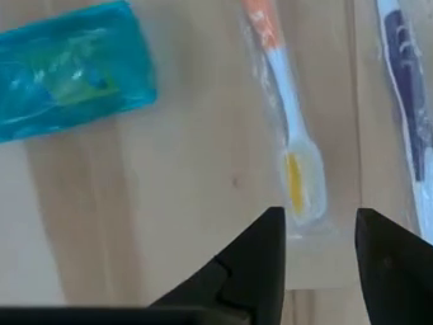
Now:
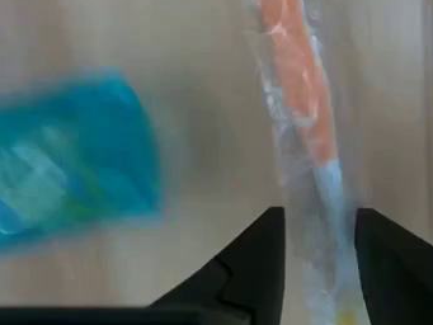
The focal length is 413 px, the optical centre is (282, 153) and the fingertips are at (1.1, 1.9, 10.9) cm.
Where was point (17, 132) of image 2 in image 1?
[49, 44]
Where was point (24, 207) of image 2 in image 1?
[62, 101]
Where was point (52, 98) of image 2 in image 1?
[74, 16]
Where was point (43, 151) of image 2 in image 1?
[71, 58]
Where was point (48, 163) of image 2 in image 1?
[76, 67]
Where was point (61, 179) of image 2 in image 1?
[88, 78]
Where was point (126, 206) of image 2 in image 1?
[135, 100]
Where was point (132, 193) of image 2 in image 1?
[139, 90]
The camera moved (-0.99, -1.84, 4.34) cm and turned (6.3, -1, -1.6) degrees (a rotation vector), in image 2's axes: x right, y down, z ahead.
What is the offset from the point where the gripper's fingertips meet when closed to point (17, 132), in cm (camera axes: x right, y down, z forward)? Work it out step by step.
Match in image 1: (49, 44)
Lens distortion: small
Corrected for the turn = (49, 44) rotated by (-6.3, 1, 1.6) degrees = (66, 86)
Parallax in x = 66 - 17 = 49 px
Pixels from centre = 66 - 282 = -216 px
Depth = (focal length * move right - pixels from centre * move ahead) / parallax = (413 * (-0.99) - (-216) * 4.34) / 49 = (-408.87 - (-937.44)) / 49 = 528.57 / 49 = 10.8 cm
Right of the camera = (x - centre x) * depth / focal length = (17 - 282) * 10.8 / 413 = -6.9 cm
Down from the camera = (y - centre y) * depth / focal length = (132 - 153) * 10.8 / 413 = -0.5 cm
From the fingertips = (right, down, depth) - fingertips = (-6.9, -0.5, 10.8) - (1.1, 1.9, 10.9) = (-8.0, -2.4, -0.1) cm
Would closing now pinch that exact spot? no
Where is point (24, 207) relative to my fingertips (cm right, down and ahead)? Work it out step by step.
Match in image 1: (62, 101)
Lens distortion: small
Corrected for the turn = (62, 101) rotated by (-6.3, 1, 1.6) degrees = (74, 141)
Parallax in y = 141 - 207 = -66 px
Pixels from centre = 141 - 153 = -12 px
Depth = (focal length * move down - pixels from centre * move ahead) / parallax = (413 * (-1.84) - (-12) * 4.34) / (-66) = (-759.92 - (-52.08)) / (-66) = -707.84 / (-66) = 10.7 cm
Right of the camera = (x - centre x) * depth / focal length = (24 - 282) * 10.7 / 413 = -6.7 cm
Down from the camera = (y - centre y) * depth / focal length = (207 - 153) * 10.7 / 413 = 1.4 cm
From the fingertips = (right, down, depth) - fingertips = (-6.7, 1.4, 10.7) - (1.1, 1.9, 10.9) = (-7.8, -0.5, -0.2) cm
Would closing now pinch that exact spot? no
